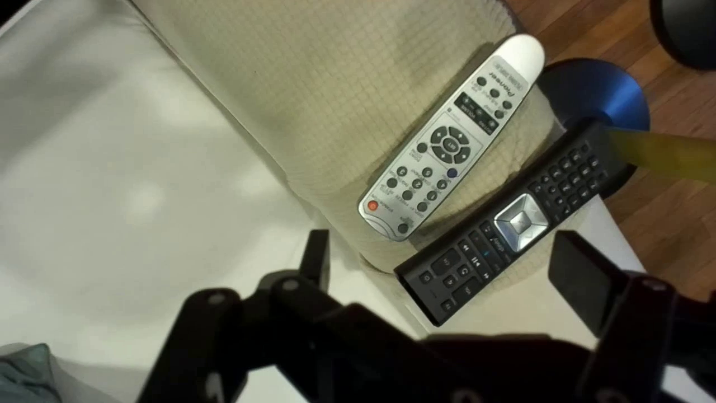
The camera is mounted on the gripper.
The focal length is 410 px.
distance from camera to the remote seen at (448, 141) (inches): 10.8
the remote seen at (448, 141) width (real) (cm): 4.4
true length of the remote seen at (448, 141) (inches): 6.5
